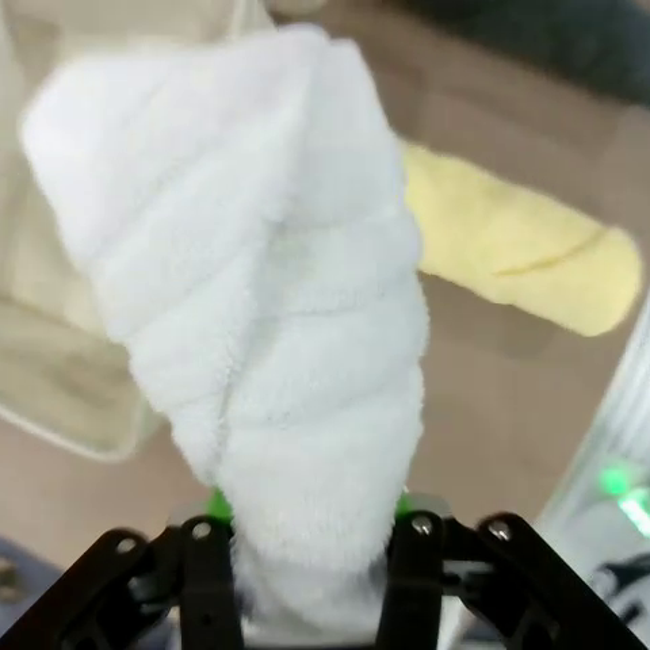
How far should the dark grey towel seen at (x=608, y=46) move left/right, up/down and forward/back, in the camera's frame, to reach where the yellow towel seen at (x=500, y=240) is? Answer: 78 millimetres left, 128 millimetres down, 42 millimetres forward
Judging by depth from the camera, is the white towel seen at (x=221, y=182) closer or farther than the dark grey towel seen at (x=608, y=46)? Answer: Closer
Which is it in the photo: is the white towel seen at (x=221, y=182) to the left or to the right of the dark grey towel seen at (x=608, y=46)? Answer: Left
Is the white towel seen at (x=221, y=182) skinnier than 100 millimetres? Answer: Yes
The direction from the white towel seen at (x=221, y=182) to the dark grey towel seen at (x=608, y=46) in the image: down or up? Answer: Up
